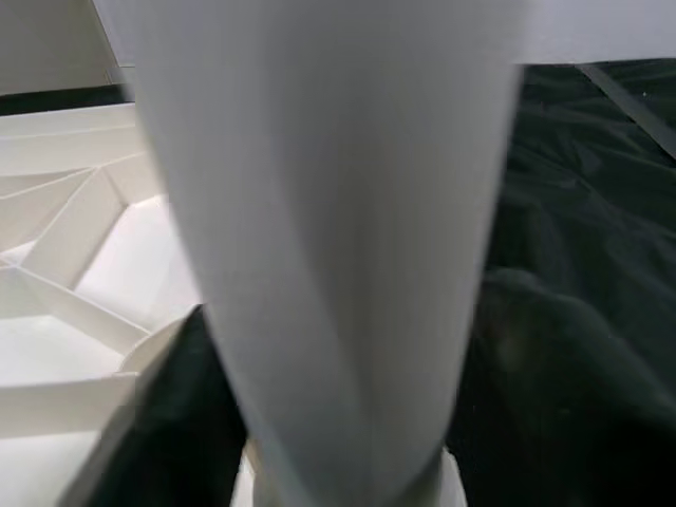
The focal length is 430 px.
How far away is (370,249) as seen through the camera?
61 mm

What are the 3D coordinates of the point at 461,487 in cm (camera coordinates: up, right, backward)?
(-3.8, 1.9, -6.8)

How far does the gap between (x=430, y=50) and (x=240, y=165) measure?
0.030m

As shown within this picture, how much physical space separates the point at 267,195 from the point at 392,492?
0.151 ft

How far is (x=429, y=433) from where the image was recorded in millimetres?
61

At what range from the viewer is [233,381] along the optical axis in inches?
2.46

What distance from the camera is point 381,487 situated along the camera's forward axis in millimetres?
61

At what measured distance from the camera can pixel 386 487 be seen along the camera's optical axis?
0.199 feet

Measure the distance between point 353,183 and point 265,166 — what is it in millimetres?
12

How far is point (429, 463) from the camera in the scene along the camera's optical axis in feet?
0.204

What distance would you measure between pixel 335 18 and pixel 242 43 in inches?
0.44

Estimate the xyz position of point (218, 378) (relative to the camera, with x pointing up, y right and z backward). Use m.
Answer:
(-0.019, -0.017, -0.061)

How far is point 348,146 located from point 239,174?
0.050 feet

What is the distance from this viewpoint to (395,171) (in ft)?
0.194

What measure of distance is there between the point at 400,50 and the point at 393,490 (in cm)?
6.0

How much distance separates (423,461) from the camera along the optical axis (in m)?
0.061

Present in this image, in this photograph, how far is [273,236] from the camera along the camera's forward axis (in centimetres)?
6.1

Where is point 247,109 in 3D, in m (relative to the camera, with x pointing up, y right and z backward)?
(0.017, -0.011, -0.053)
